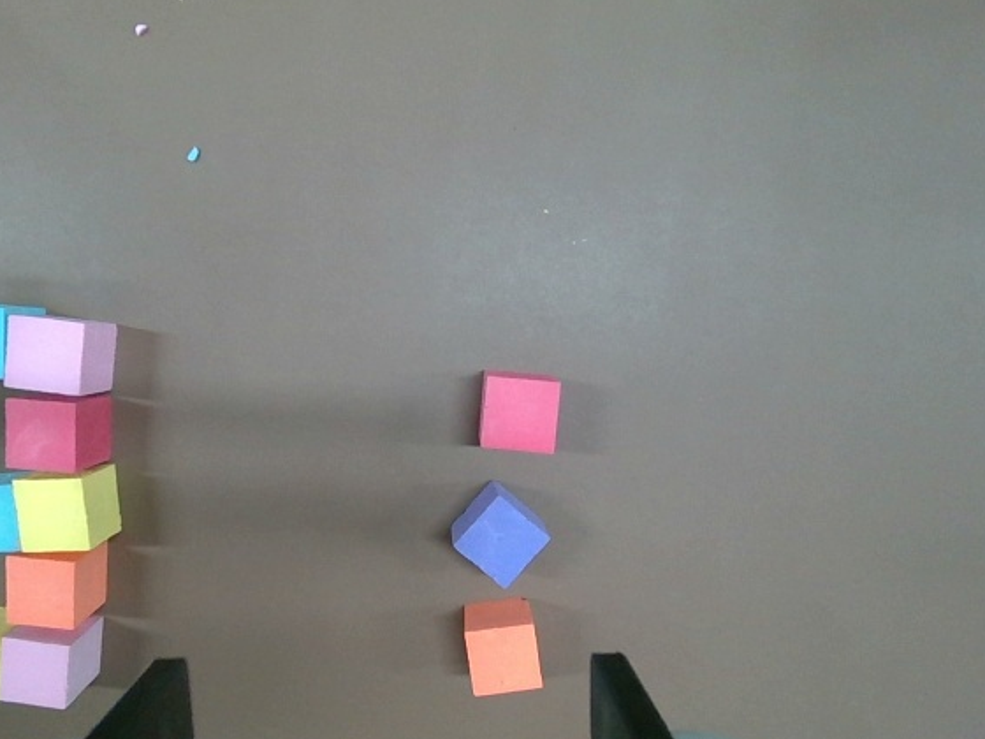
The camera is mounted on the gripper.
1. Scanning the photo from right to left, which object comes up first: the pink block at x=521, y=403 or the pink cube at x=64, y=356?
the pink block
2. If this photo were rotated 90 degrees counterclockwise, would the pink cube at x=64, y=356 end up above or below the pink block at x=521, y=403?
below
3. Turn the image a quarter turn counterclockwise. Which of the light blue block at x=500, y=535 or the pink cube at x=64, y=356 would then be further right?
the light blue block
